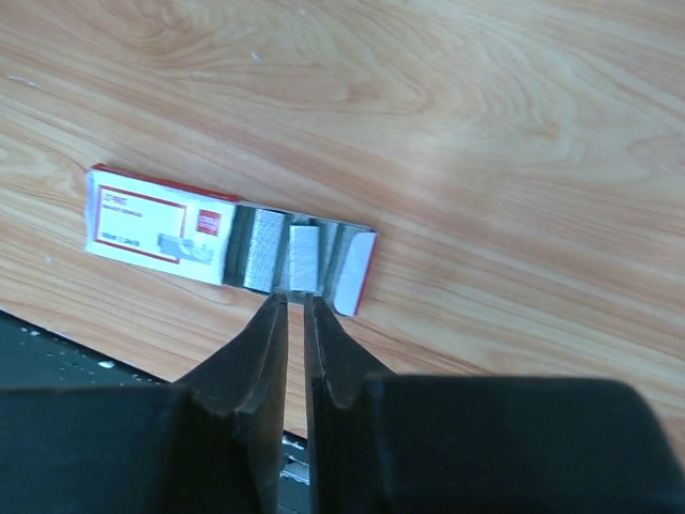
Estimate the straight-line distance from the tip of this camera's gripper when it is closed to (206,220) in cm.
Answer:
6.6

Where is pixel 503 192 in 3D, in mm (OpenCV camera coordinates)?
(64, -26, 193)

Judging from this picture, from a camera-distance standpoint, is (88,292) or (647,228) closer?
(647,228)

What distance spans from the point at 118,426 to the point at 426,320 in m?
0.185

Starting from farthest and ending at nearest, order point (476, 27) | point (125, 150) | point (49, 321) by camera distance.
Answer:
point (49, 321) > point (125, 150) > point (476, 27)

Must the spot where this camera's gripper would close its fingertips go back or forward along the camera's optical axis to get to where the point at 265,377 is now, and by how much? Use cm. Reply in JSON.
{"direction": "back", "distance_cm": 6.3}

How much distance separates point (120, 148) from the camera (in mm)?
199

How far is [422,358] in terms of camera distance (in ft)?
0.696

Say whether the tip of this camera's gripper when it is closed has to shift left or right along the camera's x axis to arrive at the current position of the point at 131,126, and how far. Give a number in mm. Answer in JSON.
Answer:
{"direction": "left", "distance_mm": 73}

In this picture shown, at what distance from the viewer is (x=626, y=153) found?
18.6cm

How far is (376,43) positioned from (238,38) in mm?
57

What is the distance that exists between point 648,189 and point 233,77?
0.558 ft

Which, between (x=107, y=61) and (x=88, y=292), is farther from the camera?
(x=88, y=292)

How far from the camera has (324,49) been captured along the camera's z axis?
0.184 m

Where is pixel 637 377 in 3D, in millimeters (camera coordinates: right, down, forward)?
(124, 51, 207)

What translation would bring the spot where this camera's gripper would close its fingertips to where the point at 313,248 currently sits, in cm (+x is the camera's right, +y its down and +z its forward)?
(0.9, -2.1, 4.6)

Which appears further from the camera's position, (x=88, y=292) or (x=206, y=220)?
(x=88, y=292)

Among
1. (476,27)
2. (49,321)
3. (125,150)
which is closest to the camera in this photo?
(476,27)

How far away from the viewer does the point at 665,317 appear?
20.0 cm

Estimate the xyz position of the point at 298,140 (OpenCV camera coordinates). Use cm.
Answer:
(-1.9, -4.9, 19.3)

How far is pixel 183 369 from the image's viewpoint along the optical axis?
22.3cm

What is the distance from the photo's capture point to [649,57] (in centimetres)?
17.8

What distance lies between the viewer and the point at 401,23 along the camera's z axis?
18.0cm

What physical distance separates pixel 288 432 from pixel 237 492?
0.177 metres

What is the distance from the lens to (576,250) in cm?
19.6

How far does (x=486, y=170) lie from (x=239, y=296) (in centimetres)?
12.0

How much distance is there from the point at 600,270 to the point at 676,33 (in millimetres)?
89
